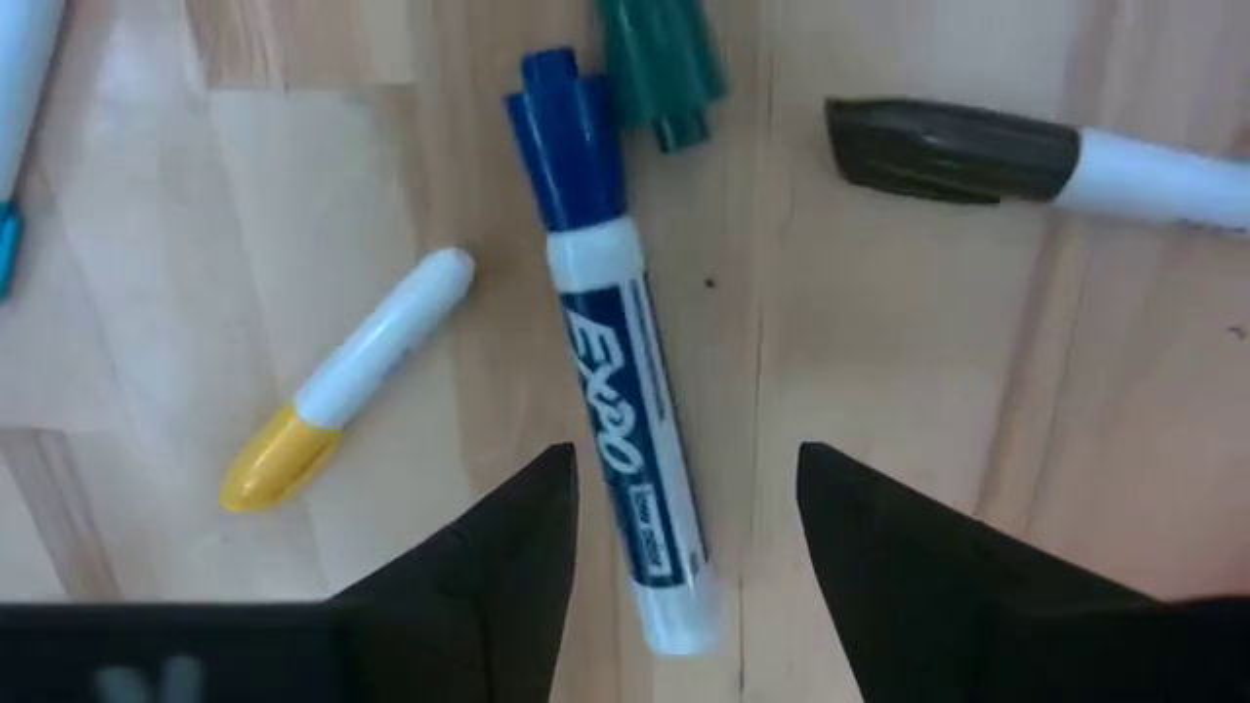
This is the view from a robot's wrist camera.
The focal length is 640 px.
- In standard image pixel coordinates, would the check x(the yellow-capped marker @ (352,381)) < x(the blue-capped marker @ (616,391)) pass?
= yes
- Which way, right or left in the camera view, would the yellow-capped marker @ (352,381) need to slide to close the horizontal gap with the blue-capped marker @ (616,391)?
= right
